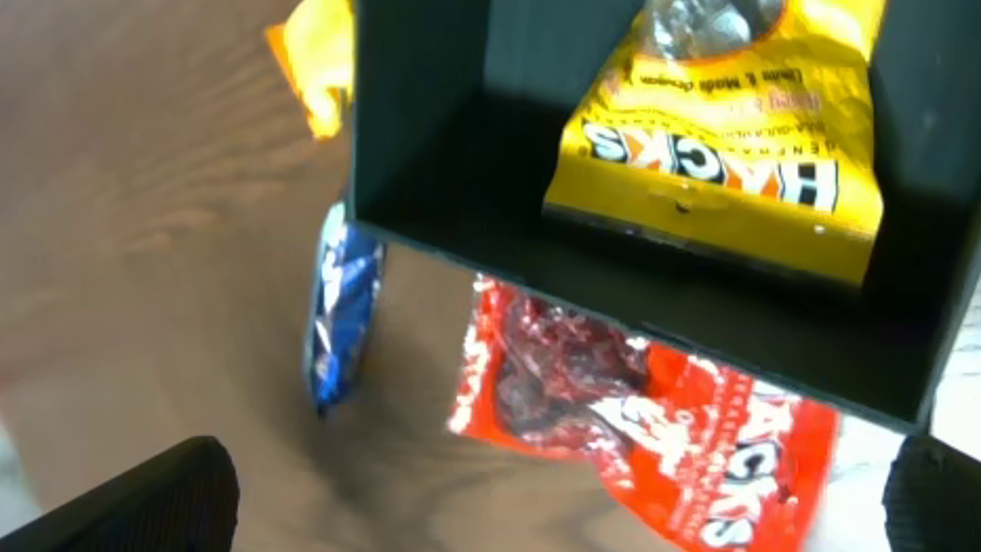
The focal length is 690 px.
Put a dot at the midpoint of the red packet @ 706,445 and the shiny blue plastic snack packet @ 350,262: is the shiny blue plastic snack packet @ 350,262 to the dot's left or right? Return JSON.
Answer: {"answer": "left"}
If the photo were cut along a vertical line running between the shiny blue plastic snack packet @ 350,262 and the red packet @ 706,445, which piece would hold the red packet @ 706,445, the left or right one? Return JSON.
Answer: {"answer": "right"}
